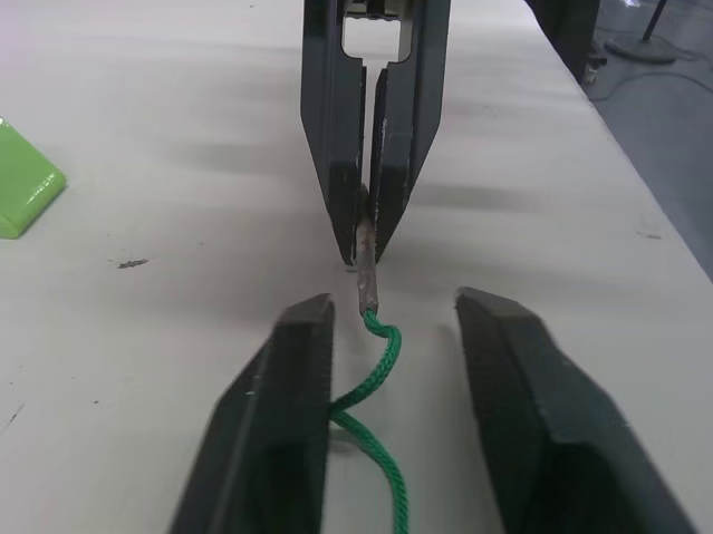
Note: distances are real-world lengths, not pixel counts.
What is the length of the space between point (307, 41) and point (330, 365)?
75 millimetres

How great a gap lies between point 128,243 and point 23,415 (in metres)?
0.05

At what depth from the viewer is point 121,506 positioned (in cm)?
7.9

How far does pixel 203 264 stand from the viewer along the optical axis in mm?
123

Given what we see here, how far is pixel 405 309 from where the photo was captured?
0.11 m

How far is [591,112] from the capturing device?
0.674ft

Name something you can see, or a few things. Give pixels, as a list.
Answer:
- lace (378,369)

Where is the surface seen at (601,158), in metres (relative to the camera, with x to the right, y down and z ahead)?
(0.099, -0.044, 0.176)

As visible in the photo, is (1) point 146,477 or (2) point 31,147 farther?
(2) point 31,147

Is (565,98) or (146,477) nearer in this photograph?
(146,477)

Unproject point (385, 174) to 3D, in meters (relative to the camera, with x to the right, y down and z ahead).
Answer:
(0.007, -0.022, 0.105)

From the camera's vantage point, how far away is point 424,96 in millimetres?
106

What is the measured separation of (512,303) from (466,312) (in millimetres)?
10

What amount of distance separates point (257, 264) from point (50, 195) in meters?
0.08

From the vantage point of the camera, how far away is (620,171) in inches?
6.67

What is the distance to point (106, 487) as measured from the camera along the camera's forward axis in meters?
0.08

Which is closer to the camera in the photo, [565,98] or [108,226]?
[108,226]

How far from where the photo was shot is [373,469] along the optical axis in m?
0.08
